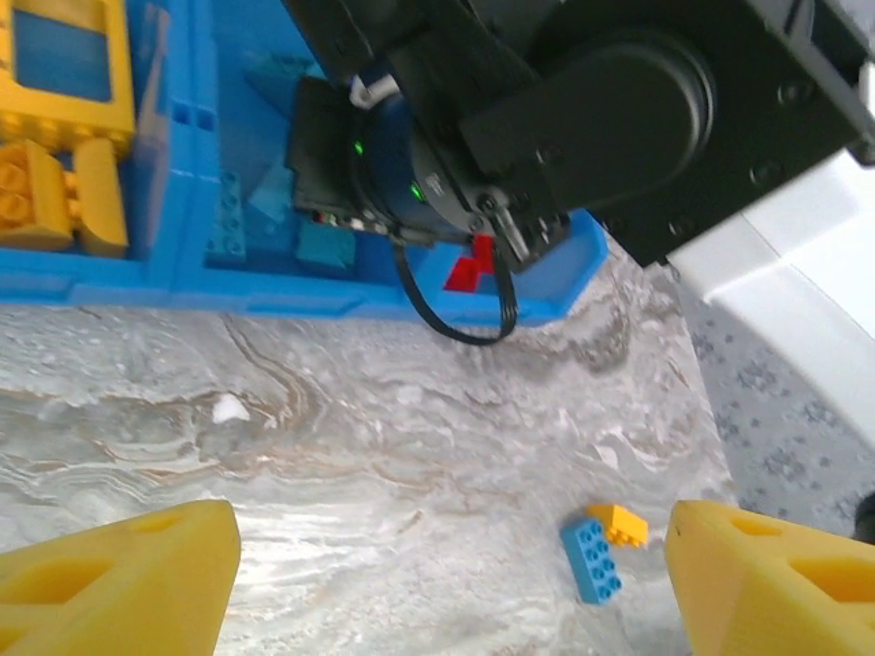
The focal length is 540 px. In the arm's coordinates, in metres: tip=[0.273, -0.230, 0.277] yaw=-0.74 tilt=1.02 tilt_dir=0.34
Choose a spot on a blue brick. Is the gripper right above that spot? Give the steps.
Blue brick: at (591, 561)
Spot straight below the gripper: (159, 547)
Gap right in the picture ≈ 0.326 m
Gap up in the picture ≈ -0.007 m
Picture right, in the arm's axes = (cos(yaw), sin(yaw)) = (cos(-0.74), sin(-0.74)) = (0.738, -0.674)
Picture up, in the arm's axes = (-sin(yaw), cos(yaw)) = (0.674, 0.738)
Move = gap right · picture right + gap up · picture up = 0.326 · (0.738, -0.674) + (-0.007) · (0.674, 0.738) = (0.236, -0.225) m
Goal = tip + move = (0.273, -0.230) + (0.236, -0.225) = (0.509, -0.455) m
Distance to move = √(0.236² + (-0.225)²) = 0.326 m
Lined up (within 0.02 m)? 0.326 ≥ 0.02, so no
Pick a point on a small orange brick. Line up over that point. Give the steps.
Small orange brick: at (618, 522)
Spot straight below the gripper: (159, 547)
Gap right in the picture ≈ 0.354 m
Gap up in the picture ≈ 0.024 m
Picture right, in the arm's axes = (cos(yaw), sin(yaw)) = (cos(-0.74), sin(-0.74)) = (0.738, -0.674)
Picture up, in the arm's axes = (-sin(yaw), cos(yaw)) = (0.674, 0.738)
Move = gap right · picture right + gap up · picture up = 0.354 · (0.738, -0.674) + 0.024 · (0.674, 0.738) = (0.277, -0.221) m
Goal = tip + move = (0.273, -0.230) + (0.277, -0.221) = (0.550, -0.451) m
Distance to move = √(0.277² + (-0.221)²) = 0.354 m
Lined up before moving (within 0.02 m)? 0.354 ≥ 0.02, so no
